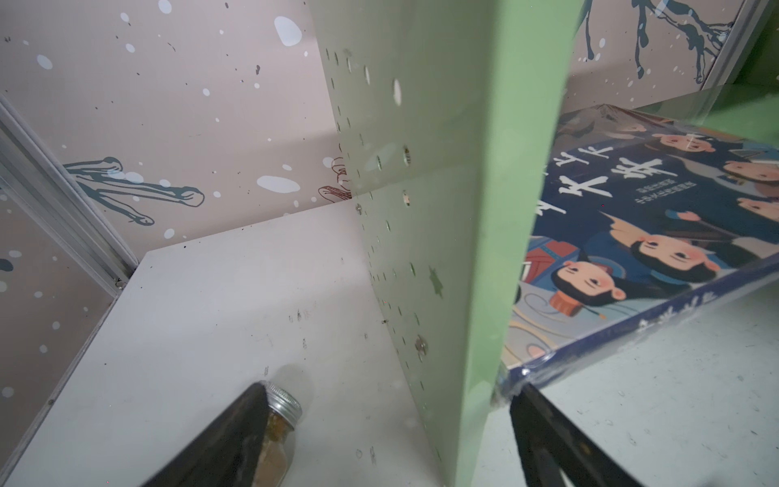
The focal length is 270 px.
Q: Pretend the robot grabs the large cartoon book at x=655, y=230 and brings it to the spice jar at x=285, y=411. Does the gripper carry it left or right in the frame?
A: left
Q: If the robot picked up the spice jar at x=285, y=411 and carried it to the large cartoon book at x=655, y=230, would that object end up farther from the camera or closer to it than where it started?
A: closer
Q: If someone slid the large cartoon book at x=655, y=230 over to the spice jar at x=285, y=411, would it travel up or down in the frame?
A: down
